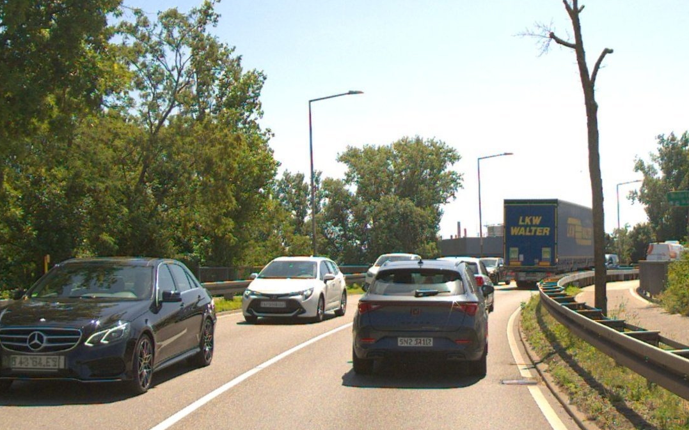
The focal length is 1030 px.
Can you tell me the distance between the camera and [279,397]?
11184 millimetres

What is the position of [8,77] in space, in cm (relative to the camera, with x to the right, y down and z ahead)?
(-556, -217, 1760)

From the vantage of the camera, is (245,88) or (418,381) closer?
(418,381)

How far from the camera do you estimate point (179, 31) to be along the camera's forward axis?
35.2m

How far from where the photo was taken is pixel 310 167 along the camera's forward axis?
4852 centimetres

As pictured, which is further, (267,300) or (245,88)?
(245,88)

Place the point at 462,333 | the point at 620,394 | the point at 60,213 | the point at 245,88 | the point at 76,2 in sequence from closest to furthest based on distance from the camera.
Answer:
the point at 620,394, the point at 462,333, the point at 76,2, the point at 60,213, the point at 245,88

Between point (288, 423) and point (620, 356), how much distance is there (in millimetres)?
3347

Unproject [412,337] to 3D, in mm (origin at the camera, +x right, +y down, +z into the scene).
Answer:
(810, 1375, 12131)

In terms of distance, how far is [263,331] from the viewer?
2073 centimetres

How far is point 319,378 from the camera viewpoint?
1270cm

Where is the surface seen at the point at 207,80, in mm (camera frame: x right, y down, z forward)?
(-4790, -4510, 36828)

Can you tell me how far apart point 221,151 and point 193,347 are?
19174mm

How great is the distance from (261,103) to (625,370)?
103 ft

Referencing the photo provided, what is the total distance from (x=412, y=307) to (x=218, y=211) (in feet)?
77.1

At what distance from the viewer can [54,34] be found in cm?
1787

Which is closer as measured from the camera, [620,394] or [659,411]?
[659,411]

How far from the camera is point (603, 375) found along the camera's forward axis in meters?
11.1

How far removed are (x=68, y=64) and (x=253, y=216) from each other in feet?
68.2

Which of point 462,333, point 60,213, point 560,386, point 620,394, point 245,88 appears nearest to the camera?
point 620,394

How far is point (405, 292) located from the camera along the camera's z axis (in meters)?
12.4

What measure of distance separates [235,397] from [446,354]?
257cm

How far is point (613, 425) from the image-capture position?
28.1 ft
